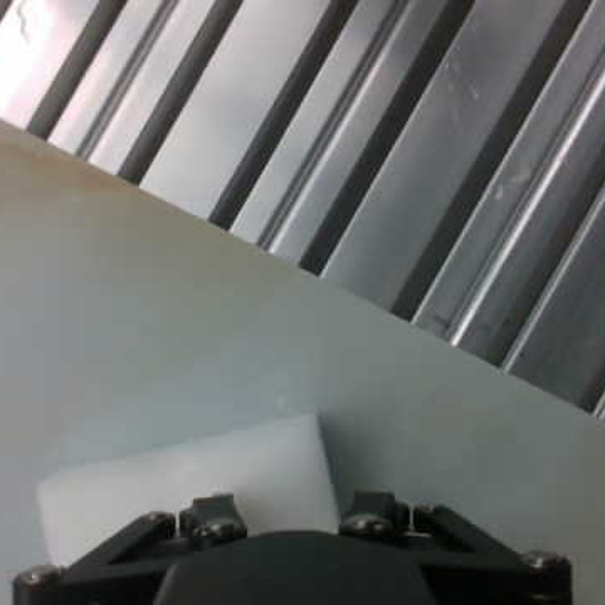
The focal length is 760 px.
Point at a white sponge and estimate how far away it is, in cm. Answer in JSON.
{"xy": [261, 462], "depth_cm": 26.9}
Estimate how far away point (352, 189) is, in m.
0.30
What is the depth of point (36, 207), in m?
0.30
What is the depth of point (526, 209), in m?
0.30
